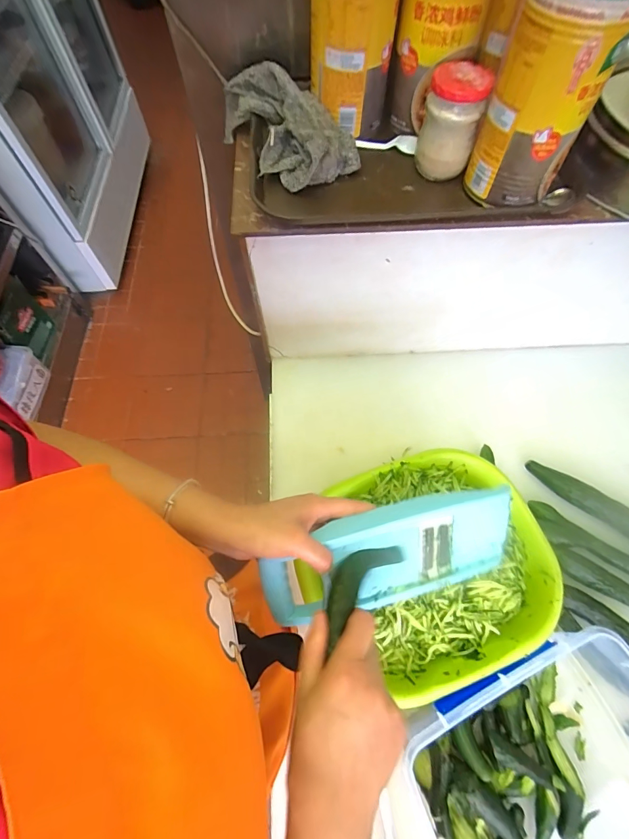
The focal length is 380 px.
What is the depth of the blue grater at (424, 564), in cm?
38.9
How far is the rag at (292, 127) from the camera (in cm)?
51.5
